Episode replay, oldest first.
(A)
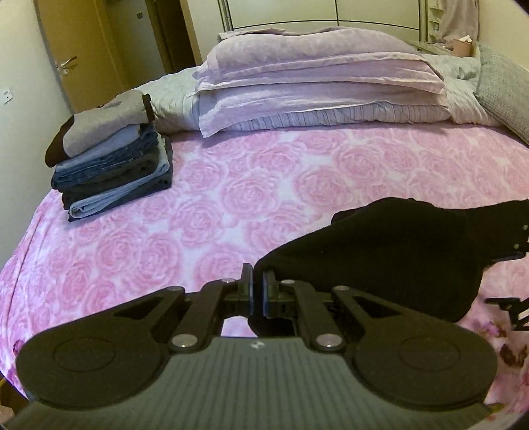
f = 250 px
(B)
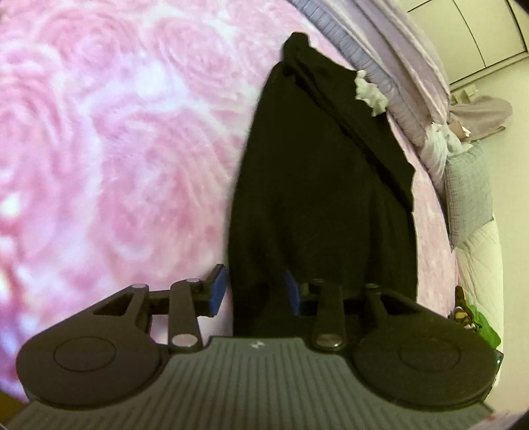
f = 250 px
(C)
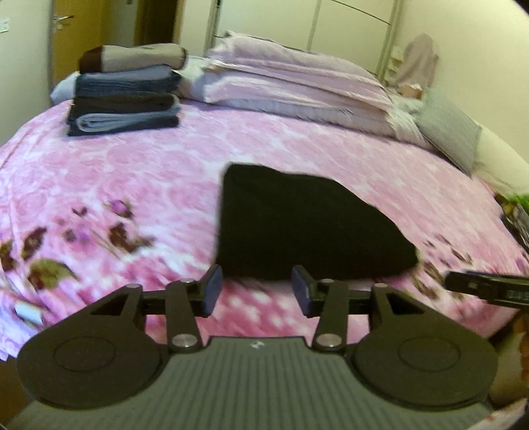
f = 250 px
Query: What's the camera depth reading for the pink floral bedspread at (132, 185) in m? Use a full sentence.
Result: The pink floral bedspread at (132, 185) is at a depth of 0.378 m.
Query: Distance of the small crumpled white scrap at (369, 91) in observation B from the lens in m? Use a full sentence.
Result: Measured from the camera, the small crumpled white scrap at (369, 91) in observation B is 0.437 m away.
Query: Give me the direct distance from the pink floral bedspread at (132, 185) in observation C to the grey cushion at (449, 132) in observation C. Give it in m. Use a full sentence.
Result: A string stretched from the pink floral bedspread at (132, 185) in observation C to the grey cushion at (449, 132) in observation C would measure 1.356 m.
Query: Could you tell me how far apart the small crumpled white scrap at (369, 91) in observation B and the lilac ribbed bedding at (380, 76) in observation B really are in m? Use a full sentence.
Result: Going straight from the small crumpled white scrap at (369, 91) in observation B to the lilac ribbed bedding at (380, 76) in observation B covers 0.203 m.
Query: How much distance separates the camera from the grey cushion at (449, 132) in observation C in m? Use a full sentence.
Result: Along the camera's viewing axis, the grey cushion at (449, 132) in observation C is 0.918 m out.
